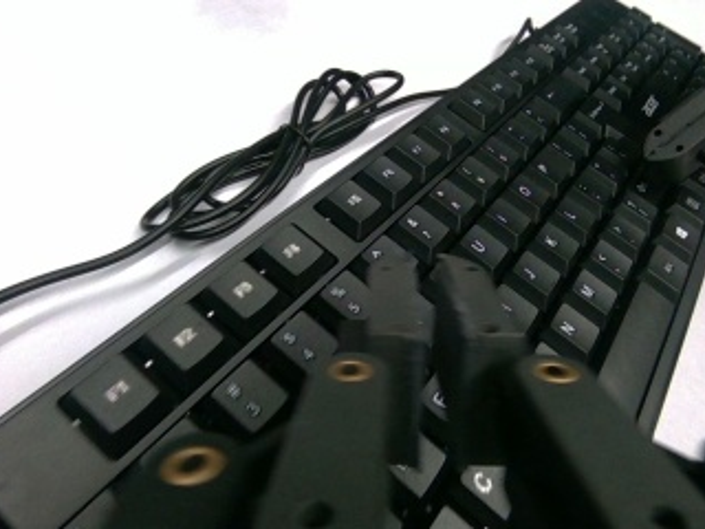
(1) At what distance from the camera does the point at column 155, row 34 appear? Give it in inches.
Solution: The point at column 155, row 34 sits about 8.8 inches away.
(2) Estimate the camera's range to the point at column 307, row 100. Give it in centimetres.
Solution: The point at column 307, row 100 sits about 20.6 centimetres away.
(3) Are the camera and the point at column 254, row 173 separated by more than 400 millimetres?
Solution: no
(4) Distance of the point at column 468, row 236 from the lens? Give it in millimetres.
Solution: Estimated at 158 millimetres.
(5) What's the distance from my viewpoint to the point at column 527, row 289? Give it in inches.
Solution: It's roughly 6.0 inches from the lens.
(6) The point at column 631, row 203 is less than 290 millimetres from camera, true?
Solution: yes
